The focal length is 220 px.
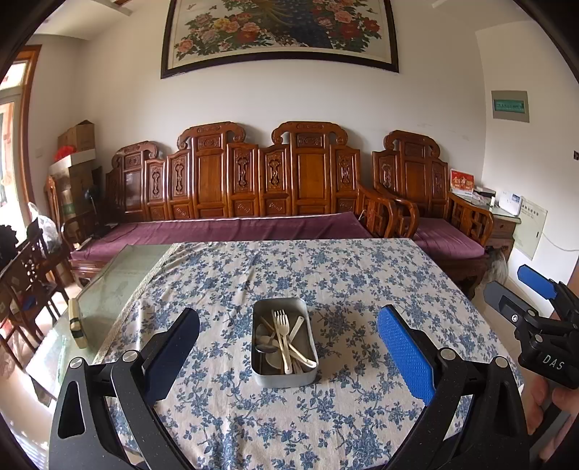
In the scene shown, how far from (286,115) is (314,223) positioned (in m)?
0.799

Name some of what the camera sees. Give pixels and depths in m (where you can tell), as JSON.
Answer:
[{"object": "grey metal tin", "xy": [308, 378], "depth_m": 0.354}, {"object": "blue-flowered tablecloth", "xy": [325, 274], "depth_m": 0.704}, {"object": "carved wooden sofa", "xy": [253, 180], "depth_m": 1.478}, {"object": "glass-topped table", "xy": [119, 285]}]

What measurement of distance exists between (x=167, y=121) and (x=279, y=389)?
1.830 meters

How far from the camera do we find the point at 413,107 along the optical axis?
4.254 feet

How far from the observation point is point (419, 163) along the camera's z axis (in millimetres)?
1430

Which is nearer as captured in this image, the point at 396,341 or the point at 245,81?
the point at 396,341

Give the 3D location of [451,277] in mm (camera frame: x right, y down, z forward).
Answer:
(950, 184, 1046)

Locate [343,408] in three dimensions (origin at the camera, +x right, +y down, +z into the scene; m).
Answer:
(0.099, 0.296, 0.317)

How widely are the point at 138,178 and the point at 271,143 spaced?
1.122m

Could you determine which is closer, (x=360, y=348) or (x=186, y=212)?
(x=360, y=348)

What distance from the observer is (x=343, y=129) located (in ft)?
4.620

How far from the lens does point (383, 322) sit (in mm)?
108

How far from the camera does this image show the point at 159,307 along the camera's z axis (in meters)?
0.548

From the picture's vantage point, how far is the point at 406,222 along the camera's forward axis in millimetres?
1101

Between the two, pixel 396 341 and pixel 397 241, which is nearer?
pixel 396 341

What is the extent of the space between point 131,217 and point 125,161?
0.493m

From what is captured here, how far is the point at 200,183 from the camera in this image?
1477 millimetres

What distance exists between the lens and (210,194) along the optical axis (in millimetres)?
1495
